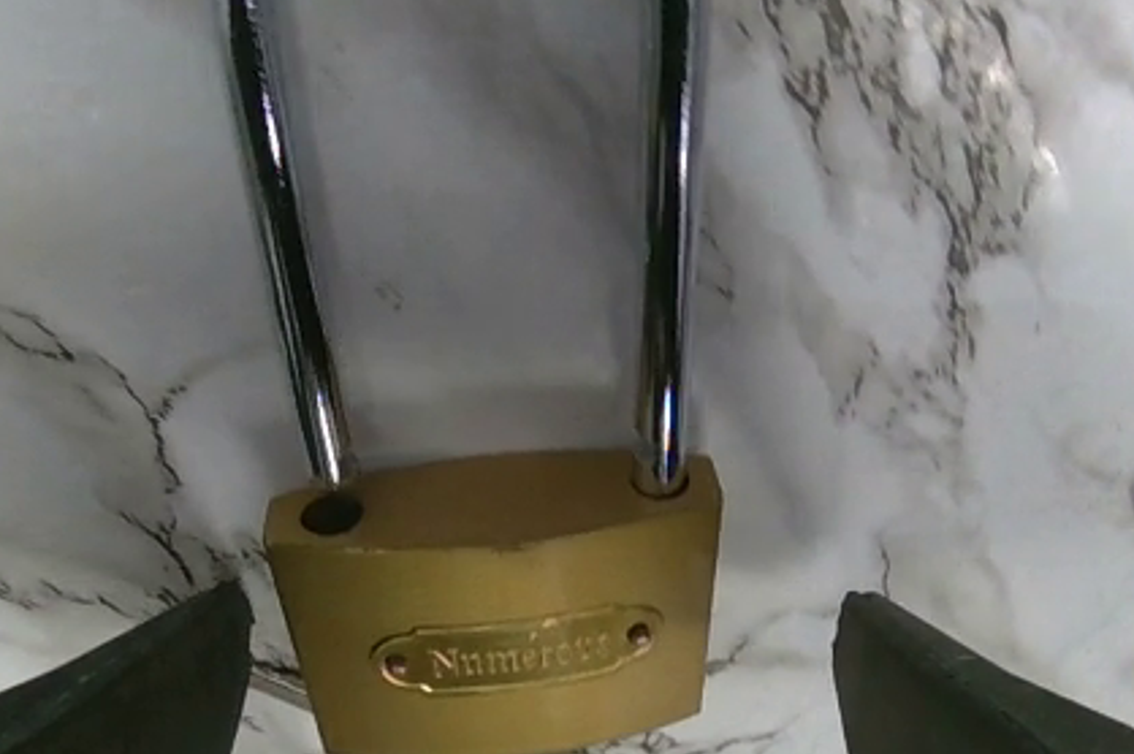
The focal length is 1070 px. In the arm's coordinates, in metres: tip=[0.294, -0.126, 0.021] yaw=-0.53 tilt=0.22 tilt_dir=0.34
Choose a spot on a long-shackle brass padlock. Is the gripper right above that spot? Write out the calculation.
Long-shackle brass padlock: at (497, 606)
Going straight down, the gripper lands at: (539, 618)
Gap right in the image ≈ -0.005 m
Gap up in the image ≈ 0.013 m
Image right, in the arm's axes = (cos(yaw), sin(yaw)) = (cos(-0.53), sin(-0.53)) = (0.863, -0.506)
Image up, in the arm's axes = (-sin(yaw), cos(yaw)) = (0.506, 0.863)
Move = gap right * image right + gap up * image up = -0.005 * (0.863, -0.506) + 0.013 * (0.506, 0.863) = (0.002, 0.014) m
Goal = tip + move = (0.294, -0.126) + (0.002, 0.014) = (0.296, -0.112) m
Distance to move = sqrt(0.002^2 + 0.014^2) = 0.014 m
Lined up (within 0.02 m)? 0.014 < 0.02, so yes
